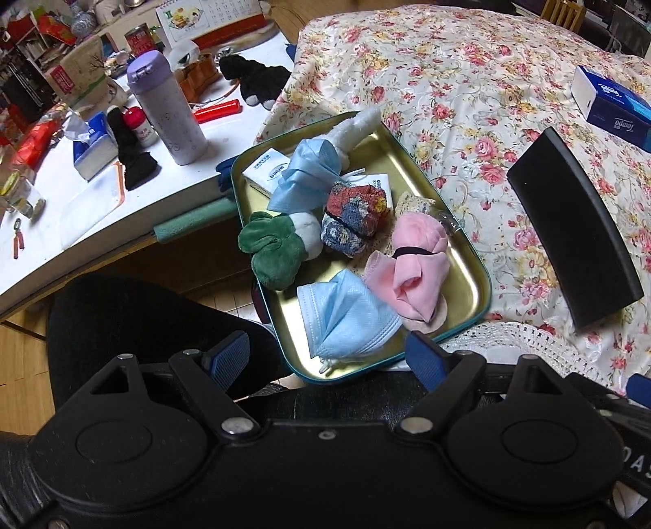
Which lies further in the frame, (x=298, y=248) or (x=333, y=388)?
(x=298, y=248)

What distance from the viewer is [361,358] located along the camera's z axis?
237mm

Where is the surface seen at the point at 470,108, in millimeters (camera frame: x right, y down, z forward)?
(163, -180, 288)

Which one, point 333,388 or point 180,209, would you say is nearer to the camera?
point 333,388

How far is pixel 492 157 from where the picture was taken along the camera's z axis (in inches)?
10.25

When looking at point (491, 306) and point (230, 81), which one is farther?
point (230, 81)

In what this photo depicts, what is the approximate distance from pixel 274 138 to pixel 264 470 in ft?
1.21

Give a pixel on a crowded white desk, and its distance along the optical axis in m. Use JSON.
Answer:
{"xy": [134, 203], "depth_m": 0.393}

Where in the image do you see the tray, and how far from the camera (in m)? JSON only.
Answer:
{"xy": [481, 281], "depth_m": 0.262}

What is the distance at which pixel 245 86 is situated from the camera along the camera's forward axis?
0.46m

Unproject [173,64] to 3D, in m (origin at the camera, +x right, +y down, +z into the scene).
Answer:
(-0.280, -0.363, 0.408)

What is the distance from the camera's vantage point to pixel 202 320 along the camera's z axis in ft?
0.69

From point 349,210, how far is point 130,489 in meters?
0.24

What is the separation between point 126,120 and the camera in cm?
39.0

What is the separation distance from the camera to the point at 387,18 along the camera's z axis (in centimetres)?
42.4

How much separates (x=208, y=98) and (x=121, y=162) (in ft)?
0.67

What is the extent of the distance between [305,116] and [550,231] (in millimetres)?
324

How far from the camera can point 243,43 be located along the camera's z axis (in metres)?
0.56

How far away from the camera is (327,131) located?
36.9 centimetres
